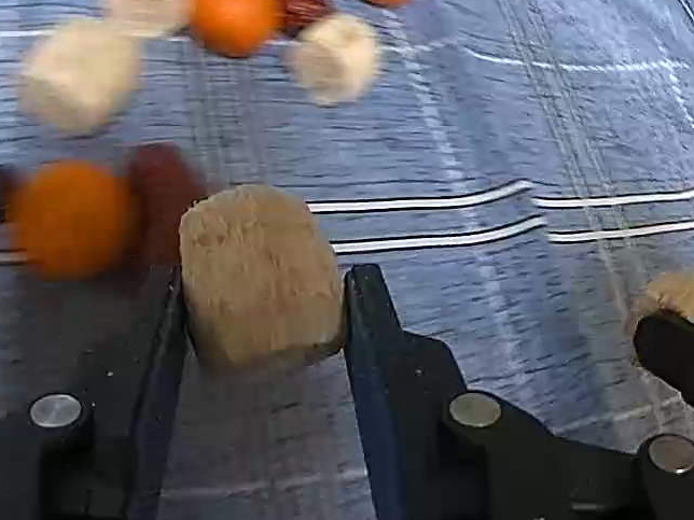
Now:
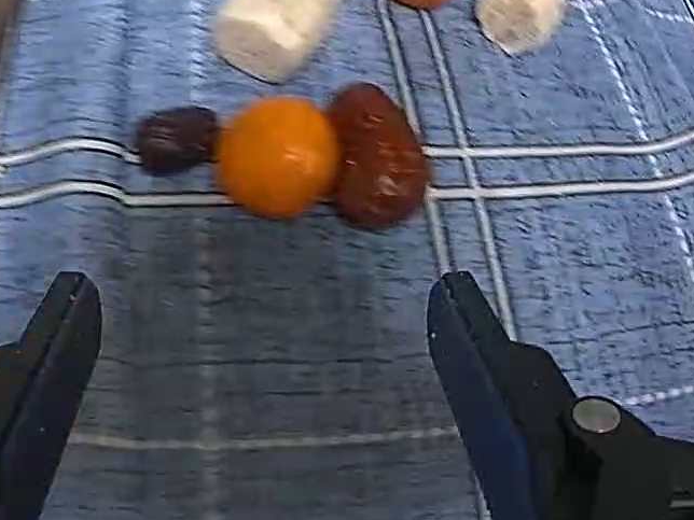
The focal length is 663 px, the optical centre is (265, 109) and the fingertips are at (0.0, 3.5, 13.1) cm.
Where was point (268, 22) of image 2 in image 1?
[66, 79]
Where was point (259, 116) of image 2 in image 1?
[52, 177]
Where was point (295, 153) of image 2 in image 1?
[86, 215]
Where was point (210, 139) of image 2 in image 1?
[6, 198]
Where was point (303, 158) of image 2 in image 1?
[93, 220]
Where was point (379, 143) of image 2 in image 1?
[170, 204]
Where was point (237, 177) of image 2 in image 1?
[31, 237]
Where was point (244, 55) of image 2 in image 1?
[45, 110]
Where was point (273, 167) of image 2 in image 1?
[64, 228]
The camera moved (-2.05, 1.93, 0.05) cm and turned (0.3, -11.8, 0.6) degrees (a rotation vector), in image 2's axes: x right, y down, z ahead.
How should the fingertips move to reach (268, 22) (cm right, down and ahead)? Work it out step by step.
Same point in image 1: (66, 79)
Lens distortion: small
With the camera's turn undone = (66, 79) rotated by (-0.3, 11.8, -0.6) degrees = (208, 85)
Parallax in y = 85 - 22 = 63 px
Pixels from centre = 85 - 109 = -24 px
Depth = (focal length * move down - pixels from centre * move ahead) / parallax = (663 * 1.93 - (-24) * 0.05) / 63 = (1279.59 - (-1.2)) / 63 = 1280.79 / 63 = 20.3 cm
Right of the camera = (x - centre x) * depth / focal length = (268 - 265) * 20.3 / 663 = 0.1 cm
Down from the camera = (y - centre y) * depth / focal length = (22 - 109) * 20.3 / 663 = -2.7 cm
From the fingertips = (right, down, depth) - fingertips = (0.1, -2.7, 20.3) - (0.0, 3.5, 13.1) = (0.1, -6.2, 7.2) cm
Between the fingers? no
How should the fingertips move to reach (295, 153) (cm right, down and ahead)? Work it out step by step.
Same point in image 1: (86, 215)
Lens distortion: too large to triangulate
Estimated depth ≈ 17.4 cm
Right of the camera = (x - centre x) * depth / focal length = (295 - 265) * 17.4 / 663 = 0.8 cm
Down from the camera = (y - centre y) * depth / focal length = (153 - 109) * 17.4 / 663 = 1.2 cm
From the fingertips = (right, down, depth) - fingertips = (0.8, 1.2, 17.4) - (0.0, 3.5, 13.1) = (0.8, -2.3, 4.3) cm
Between the fingers? no
